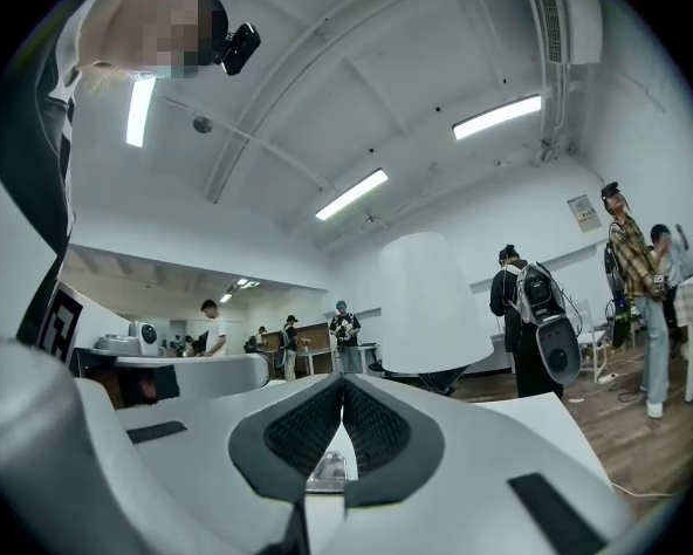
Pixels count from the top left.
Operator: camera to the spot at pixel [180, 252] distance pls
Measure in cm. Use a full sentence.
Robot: The depth of the spot at pixel [180, 252] is 195.3 cm.
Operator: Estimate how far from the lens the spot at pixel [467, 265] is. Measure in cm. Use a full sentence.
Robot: In camera coordinates, the spot at pixel [467, 265] has a depth of 251.4 cm.
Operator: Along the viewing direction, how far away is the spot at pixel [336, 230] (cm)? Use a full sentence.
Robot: The spot at pixel [336, 230] is at a depth of 378.6 cm.
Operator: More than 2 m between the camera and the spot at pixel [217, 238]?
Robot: yep
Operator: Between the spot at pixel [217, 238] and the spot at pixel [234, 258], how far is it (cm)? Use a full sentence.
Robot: The straight-line distance between the spot at pixel [234, 258] and the spot at pixel [217, 238] is 43.3 cm.
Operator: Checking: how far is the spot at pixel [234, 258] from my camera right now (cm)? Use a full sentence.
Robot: The estimated depth of the spot at pixel [234, 258] from the camera is 257.7 cm.
